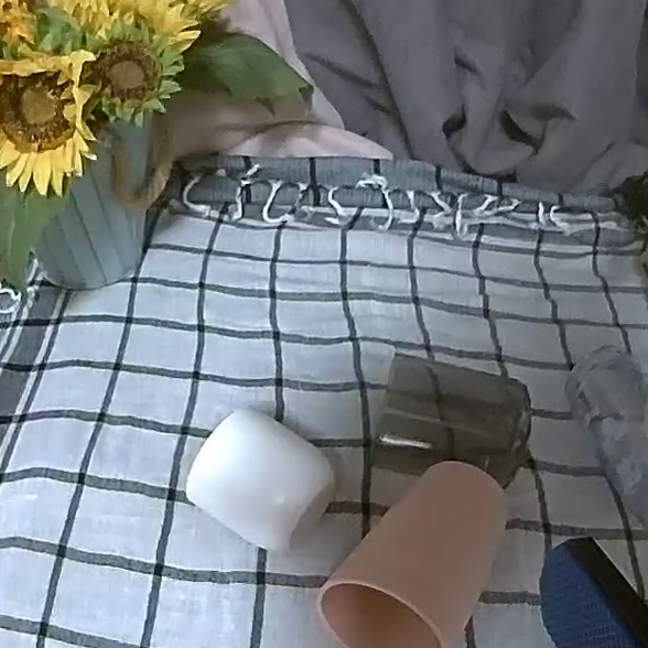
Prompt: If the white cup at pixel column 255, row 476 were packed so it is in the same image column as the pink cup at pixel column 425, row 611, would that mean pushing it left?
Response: no

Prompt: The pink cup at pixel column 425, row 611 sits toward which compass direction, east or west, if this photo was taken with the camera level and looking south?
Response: west

